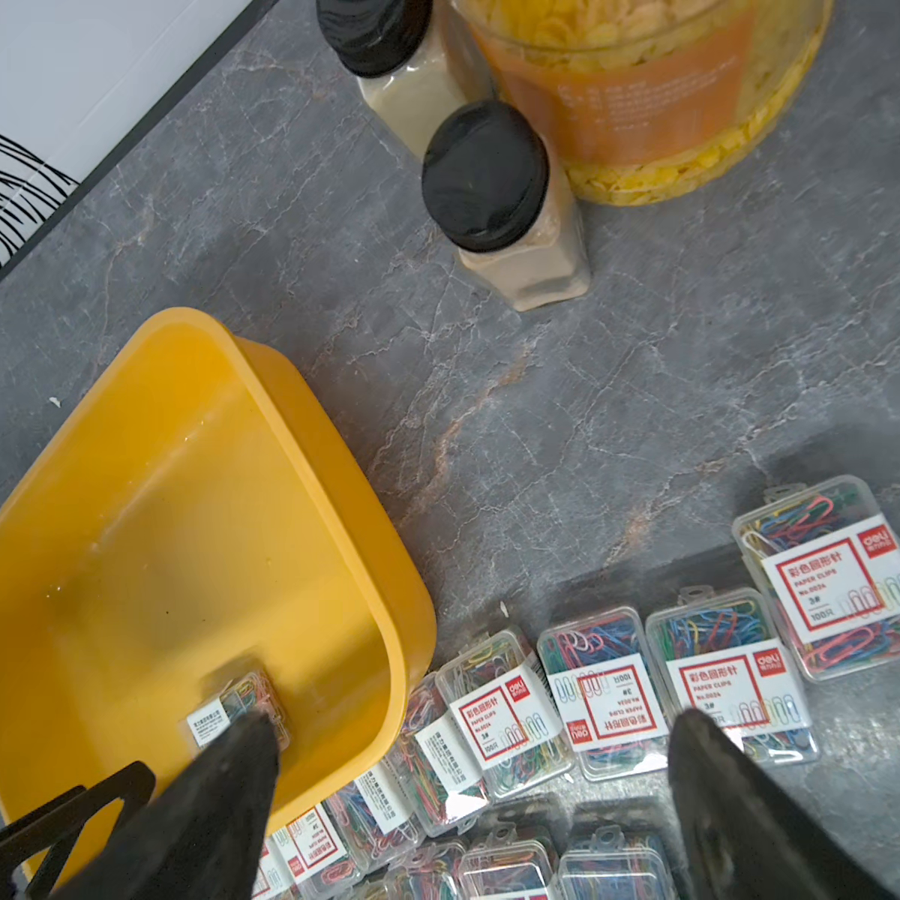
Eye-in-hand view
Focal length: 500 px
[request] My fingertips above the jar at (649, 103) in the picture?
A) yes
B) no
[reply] B)
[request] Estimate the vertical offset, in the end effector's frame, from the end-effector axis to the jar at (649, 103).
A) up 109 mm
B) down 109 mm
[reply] A)
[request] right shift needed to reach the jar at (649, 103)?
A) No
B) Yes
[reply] B)
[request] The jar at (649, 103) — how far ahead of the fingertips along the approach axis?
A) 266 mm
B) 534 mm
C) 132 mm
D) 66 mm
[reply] C)
